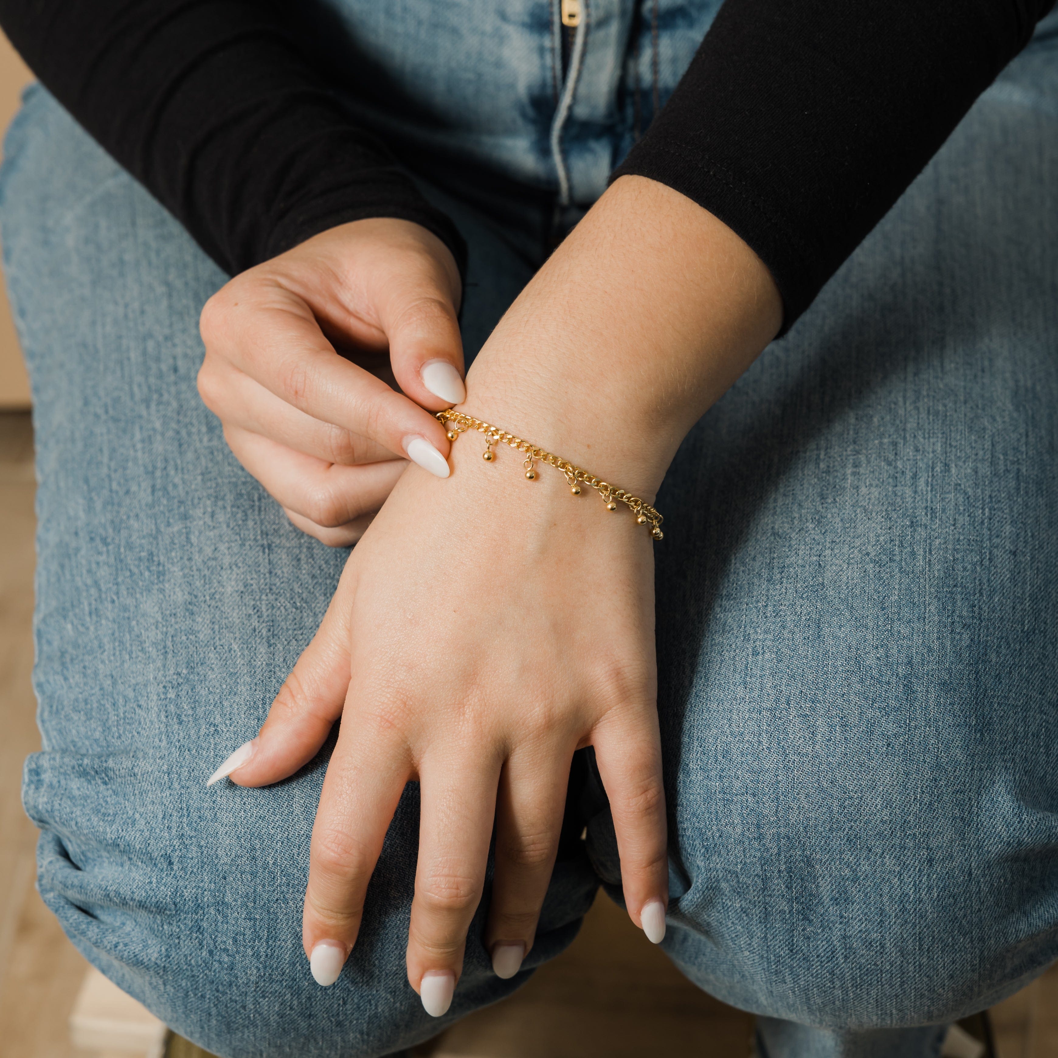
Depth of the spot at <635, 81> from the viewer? Close to 42.2 centimetres.
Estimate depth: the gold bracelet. Somewhere near 34.2 centimetres.
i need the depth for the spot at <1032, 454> Depth: 38.8 centimetres.
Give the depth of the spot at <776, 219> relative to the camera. Its depth is about 35.0 centimetres.
